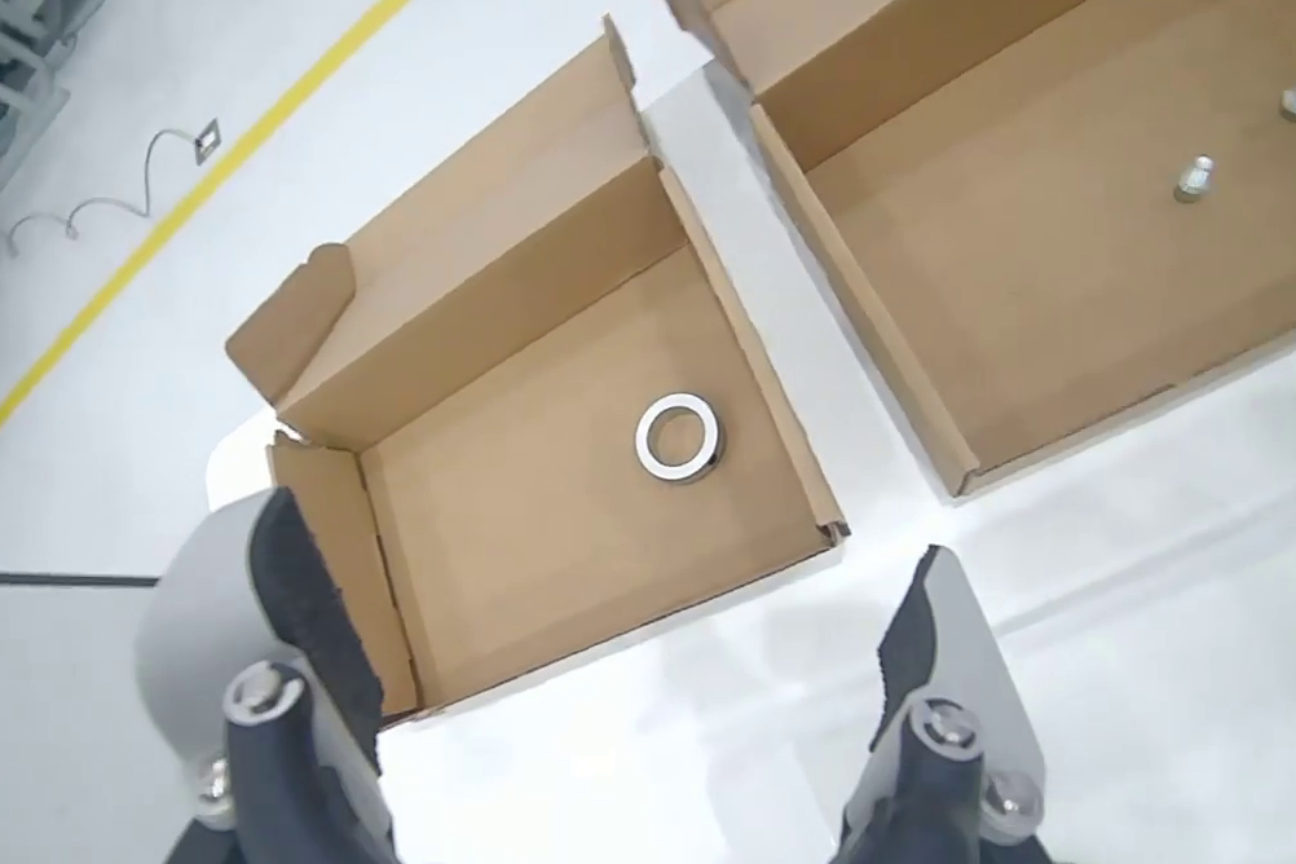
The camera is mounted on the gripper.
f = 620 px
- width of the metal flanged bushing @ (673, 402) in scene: 5.2cm.
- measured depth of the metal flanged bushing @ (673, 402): 35.5cm.
